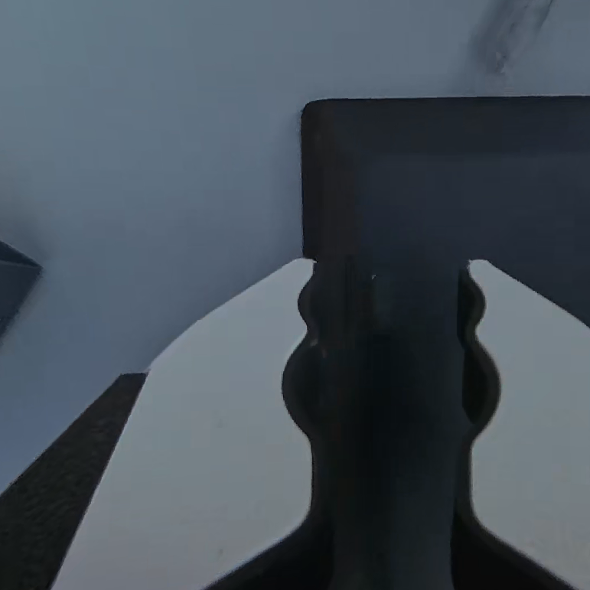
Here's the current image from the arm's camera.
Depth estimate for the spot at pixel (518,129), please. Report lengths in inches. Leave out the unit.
6.5

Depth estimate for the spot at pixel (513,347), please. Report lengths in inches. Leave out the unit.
3.7

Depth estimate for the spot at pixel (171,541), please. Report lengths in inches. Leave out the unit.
2.8

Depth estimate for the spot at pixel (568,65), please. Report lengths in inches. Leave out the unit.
7.0

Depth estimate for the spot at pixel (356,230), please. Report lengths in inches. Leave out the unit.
6.7

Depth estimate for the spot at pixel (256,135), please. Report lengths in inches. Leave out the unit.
7.4

